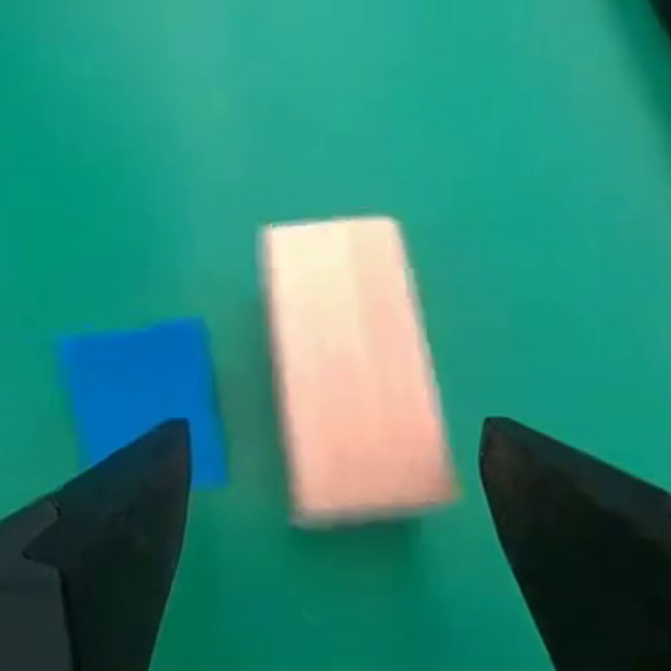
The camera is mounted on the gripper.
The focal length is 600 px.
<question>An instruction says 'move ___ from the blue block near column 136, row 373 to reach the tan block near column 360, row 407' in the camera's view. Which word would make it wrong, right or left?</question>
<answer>left</answer>
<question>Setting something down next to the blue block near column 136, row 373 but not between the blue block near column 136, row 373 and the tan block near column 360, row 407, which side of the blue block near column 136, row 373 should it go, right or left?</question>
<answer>left</answer>
